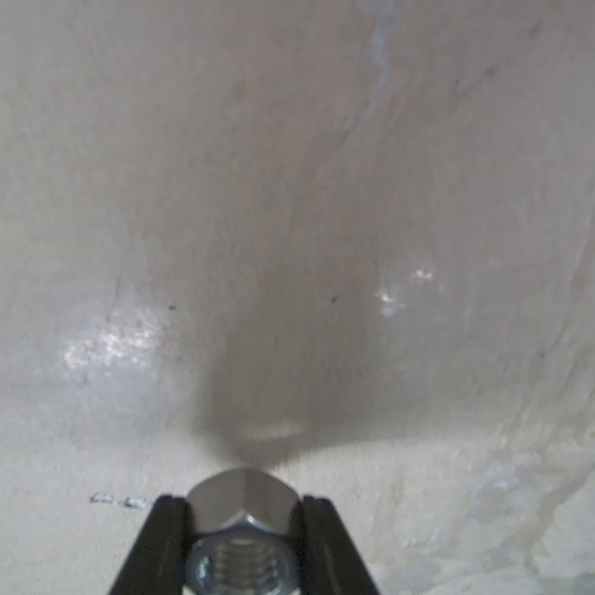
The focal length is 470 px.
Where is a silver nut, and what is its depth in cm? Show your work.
Pixel: (244, 504)
Opposite edges: (194, 538), (299, 540)
Span in the image = √((299 − 194)² + (540 − 538)²) = 105 px
Actual span ≈ 1.9 cm
Distance from the camera = focal length × actual span / span in the image = 470 × 1.9 / 105 = 8.5 cm
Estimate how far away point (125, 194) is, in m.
0.094
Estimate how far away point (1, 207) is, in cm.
9.6
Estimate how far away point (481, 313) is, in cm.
9.9
